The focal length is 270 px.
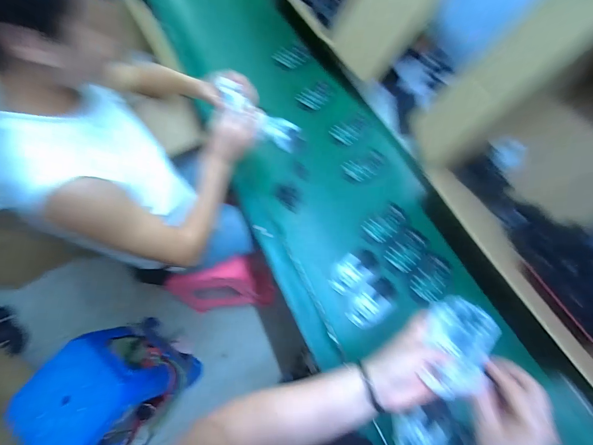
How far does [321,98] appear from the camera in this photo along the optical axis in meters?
0.809

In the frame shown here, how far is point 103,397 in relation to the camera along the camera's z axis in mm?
862

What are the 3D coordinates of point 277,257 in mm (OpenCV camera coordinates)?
(-44, 80, 622)

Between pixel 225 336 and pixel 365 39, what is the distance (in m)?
1.272

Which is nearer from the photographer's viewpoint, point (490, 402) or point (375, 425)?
point (490, 402)

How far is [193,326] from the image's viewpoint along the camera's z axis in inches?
48.68

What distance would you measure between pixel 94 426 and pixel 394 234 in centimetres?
104.9

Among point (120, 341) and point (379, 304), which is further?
point (120, 341)

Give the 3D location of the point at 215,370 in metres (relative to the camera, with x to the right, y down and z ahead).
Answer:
(-0.362, 0.662, 1.211)

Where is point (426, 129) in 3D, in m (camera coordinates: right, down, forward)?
(0.302, -0.216, 0.628)

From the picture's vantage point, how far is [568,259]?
499mm

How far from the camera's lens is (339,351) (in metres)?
0.540

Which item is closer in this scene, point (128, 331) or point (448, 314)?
point (448, 314)

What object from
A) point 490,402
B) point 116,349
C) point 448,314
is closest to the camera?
point 490,402

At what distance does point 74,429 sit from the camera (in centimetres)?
79.7

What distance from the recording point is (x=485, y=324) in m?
0.338

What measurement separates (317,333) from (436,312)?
0.876 feet

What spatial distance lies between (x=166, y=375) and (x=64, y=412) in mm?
302

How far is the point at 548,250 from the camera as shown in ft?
1.749

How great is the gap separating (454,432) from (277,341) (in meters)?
0.783

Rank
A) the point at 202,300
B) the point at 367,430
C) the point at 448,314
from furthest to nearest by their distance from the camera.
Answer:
1. the point at 202,300
2. the point at 367,430
3. the point at 448,314

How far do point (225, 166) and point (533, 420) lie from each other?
0.619m

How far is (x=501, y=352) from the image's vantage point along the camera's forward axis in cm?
58.5
